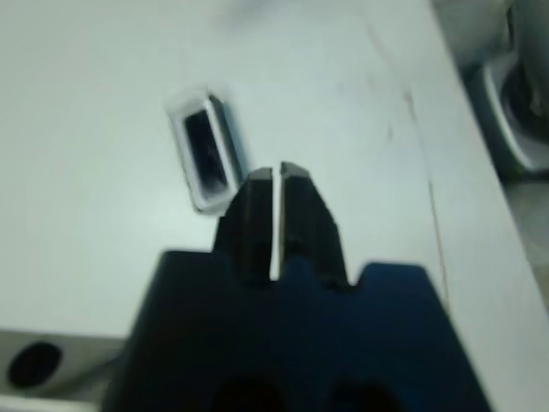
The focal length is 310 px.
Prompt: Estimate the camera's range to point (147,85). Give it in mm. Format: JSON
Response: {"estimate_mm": 365}

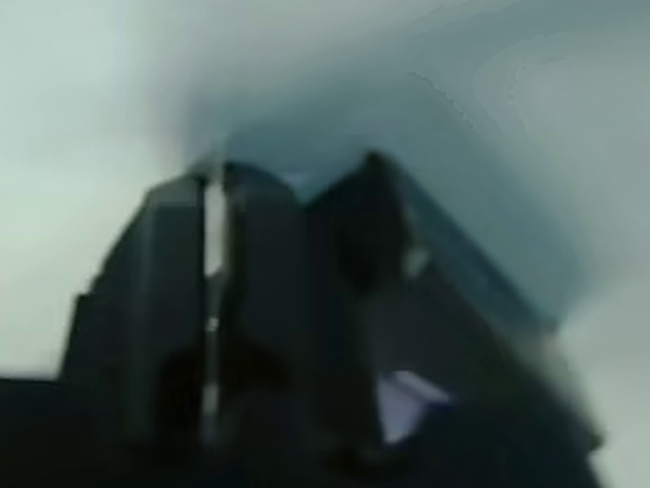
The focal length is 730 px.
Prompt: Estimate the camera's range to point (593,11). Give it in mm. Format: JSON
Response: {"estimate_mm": 114}

